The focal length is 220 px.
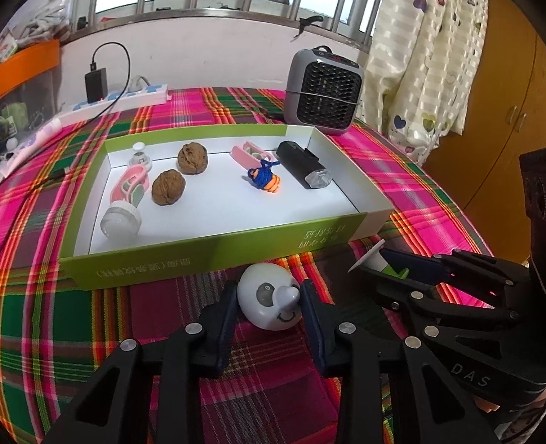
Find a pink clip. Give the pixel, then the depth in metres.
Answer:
(249,153), 0.224 metres

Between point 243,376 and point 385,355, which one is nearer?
point 385,355

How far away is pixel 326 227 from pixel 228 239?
0.064 m

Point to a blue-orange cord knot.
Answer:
(264, 179)

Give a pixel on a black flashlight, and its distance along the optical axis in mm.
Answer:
(303, 165), 211 mm

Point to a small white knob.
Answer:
(140,157)

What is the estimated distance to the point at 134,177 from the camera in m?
0.157

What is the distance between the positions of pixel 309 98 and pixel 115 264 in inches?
11.88

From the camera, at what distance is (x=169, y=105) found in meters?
0.334

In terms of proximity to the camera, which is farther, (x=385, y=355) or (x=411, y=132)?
(x=411, y=132)

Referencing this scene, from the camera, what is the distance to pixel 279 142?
0.812ft

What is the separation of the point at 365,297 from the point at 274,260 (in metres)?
0.072

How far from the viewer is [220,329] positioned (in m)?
0.077

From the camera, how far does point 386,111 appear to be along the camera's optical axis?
65.5 cm

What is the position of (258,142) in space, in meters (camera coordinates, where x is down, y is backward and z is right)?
(-0.089, -0.238, -0.016)

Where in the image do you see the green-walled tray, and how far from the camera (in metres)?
(212, 253), 0.119 metres

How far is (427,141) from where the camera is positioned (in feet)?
2.177

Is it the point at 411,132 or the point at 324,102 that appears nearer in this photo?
the point at 324,102

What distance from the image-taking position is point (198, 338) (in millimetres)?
69

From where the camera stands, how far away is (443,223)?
239 millimetres

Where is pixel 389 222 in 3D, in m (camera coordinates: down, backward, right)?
(-0.001, -0.209, 0.121)

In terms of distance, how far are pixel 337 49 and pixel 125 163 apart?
0.684 meters

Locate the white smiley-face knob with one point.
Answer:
[271, 302]
